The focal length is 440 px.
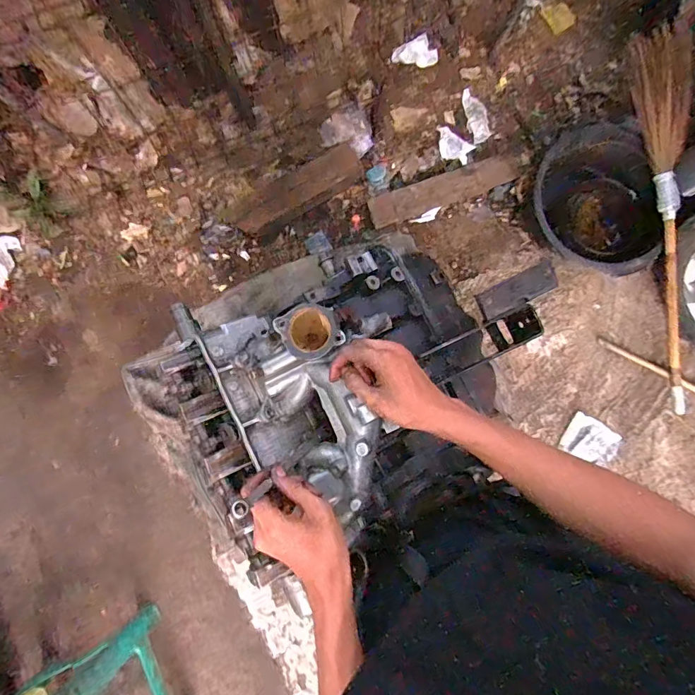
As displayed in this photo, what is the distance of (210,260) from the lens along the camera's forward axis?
1399 mm

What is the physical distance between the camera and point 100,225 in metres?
1.347

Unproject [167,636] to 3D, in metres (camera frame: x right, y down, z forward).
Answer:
(-0.500, 0.802, 1.209)

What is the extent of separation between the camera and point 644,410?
1.358 metres

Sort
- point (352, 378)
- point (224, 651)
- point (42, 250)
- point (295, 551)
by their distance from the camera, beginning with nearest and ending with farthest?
point (295, 551) < point (352, 378) < point (224, 651) < point (42, 250)

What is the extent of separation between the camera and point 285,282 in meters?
0.811

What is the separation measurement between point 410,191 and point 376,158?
15.2 cm

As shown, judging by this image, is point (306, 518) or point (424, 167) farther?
point (424, 167)

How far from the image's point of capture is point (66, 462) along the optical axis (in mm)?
1291

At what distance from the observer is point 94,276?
54.15 inches

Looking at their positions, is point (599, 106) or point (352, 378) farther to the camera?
point (599, 106)

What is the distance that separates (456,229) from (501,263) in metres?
0.182

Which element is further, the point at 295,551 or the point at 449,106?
the point at 449,106

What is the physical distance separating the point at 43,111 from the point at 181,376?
97.8cm

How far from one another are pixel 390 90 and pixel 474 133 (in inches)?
12.25

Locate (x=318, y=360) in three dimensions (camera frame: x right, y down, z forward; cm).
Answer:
(-3.3, 1.5, 49.6)

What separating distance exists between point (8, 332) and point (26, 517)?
56.9 cm

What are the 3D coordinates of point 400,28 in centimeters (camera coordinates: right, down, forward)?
(15.3, -91.4, 124.7)

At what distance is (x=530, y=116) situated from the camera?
4.794ft

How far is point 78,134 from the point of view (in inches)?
45.94

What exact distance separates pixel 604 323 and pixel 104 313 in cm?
159.6

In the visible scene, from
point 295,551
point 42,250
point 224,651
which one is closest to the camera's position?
point 295,551

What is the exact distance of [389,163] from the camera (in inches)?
55.67
